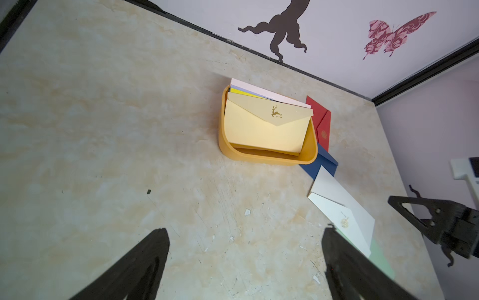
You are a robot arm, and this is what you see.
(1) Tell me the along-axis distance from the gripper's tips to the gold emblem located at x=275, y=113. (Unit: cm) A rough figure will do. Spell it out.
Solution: twenty-nine centimetres
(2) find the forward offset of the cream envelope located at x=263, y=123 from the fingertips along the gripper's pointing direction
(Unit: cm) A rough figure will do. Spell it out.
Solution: twenty-eight centimetres
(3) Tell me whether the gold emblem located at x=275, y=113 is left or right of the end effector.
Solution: right
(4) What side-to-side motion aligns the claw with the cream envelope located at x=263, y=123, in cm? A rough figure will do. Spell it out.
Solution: right: five centimetres
